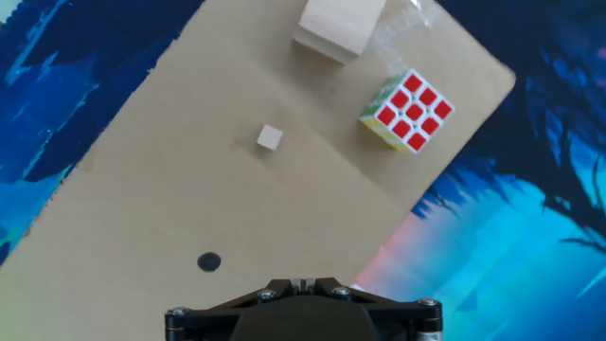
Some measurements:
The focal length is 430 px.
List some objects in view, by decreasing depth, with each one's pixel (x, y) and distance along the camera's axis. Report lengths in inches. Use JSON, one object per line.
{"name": "black round disc", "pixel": [210, 261], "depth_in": 17.2}
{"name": "small wooden cube", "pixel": [270, 136], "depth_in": 16.1}
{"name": "rubik's cube", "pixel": [408, 111], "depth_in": 15.1}
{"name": "large wooden block", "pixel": [341, 30], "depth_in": 14.3}

